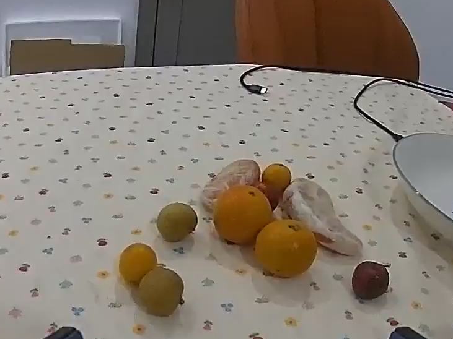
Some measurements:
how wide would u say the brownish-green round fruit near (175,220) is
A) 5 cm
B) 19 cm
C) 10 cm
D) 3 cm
D)

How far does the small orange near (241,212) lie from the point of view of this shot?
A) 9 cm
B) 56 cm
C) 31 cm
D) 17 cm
C)

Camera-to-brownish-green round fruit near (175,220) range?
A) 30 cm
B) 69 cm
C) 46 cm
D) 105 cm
A)

